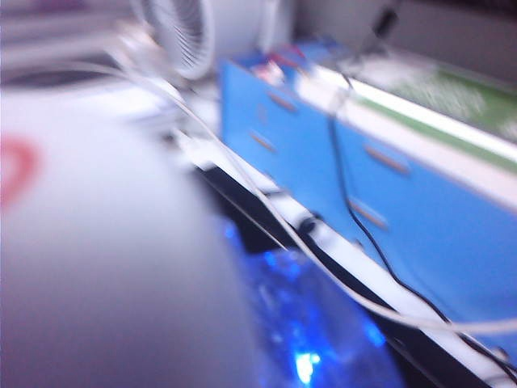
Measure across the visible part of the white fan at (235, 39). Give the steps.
Actual size ≈ 21.0 cm
Edge pixels: (156, 39), (289, 39)
Size in pixels = 289 − 156 = 133 px
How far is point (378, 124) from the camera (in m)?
0.316
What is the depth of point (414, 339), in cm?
25.9
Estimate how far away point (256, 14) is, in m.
0.508
